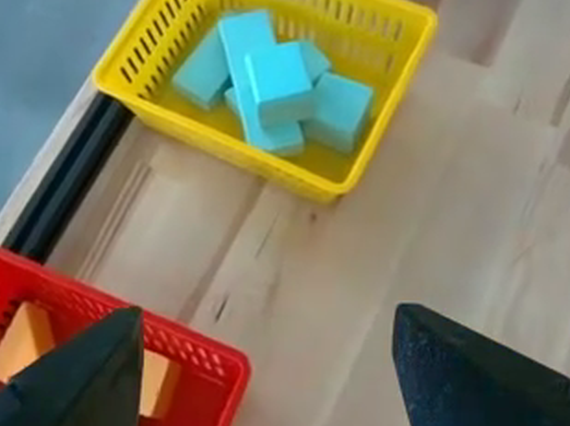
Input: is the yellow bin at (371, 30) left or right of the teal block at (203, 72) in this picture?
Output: right
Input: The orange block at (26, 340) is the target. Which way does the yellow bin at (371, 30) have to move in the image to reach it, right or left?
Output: left
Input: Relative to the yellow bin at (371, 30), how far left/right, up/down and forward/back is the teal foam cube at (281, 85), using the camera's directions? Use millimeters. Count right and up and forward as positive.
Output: -52, -37, -27
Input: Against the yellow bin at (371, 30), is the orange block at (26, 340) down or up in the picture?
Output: down
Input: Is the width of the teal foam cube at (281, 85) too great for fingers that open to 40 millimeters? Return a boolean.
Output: false
